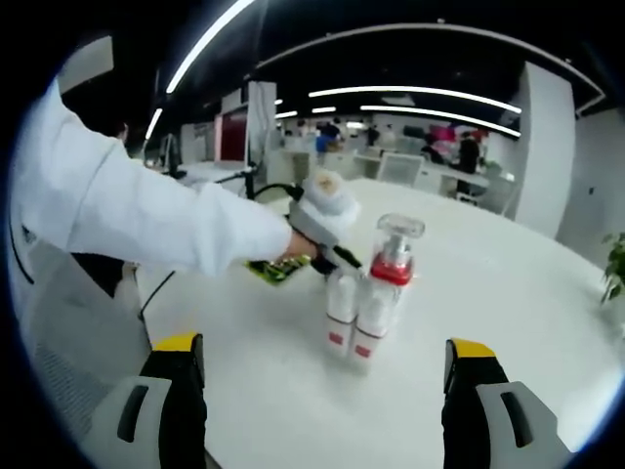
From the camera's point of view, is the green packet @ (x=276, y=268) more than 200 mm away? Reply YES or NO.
YES
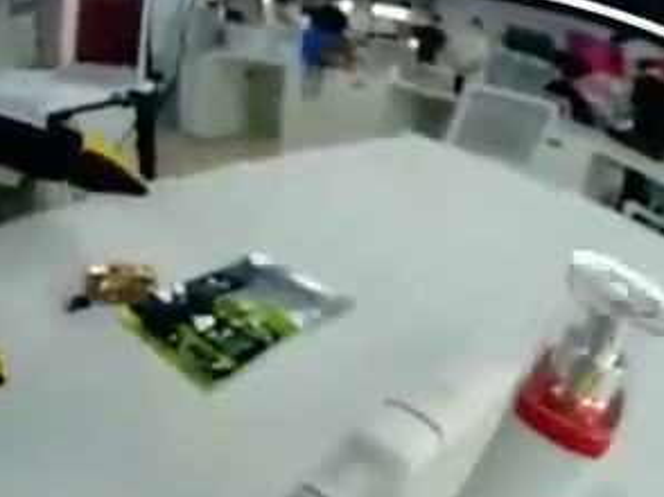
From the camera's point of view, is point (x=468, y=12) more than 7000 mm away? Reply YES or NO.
NO
